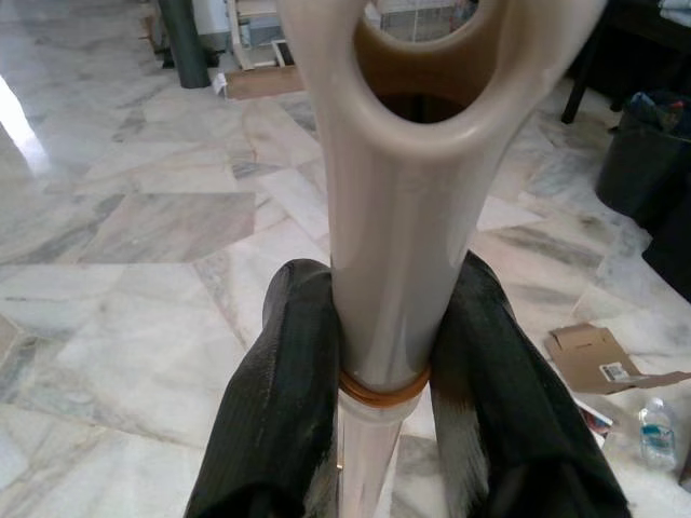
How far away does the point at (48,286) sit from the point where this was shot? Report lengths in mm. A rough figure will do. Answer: Somewhere near 1067 millimetres.
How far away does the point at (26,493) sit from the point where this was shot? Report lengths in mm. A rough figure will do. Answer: Somewhere near 744 millimetres.
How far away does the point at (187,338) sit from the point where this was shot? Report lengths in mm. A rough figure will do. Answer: Somewhere near 964 millimetres.
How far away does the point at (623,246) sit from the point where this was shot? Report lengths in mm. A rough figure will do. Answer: Somewhere near 1198 millimetres.
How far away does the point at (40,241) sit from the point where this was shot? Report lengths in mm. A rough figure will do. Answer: Somewhere near 1181 millimetres.
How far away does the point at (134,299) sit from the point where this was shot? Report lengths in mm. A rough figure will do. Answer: Somewhere near 1039 millimetres.
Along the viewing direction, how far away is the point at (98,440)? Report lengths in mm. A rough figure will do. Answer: About 805 millimetres.
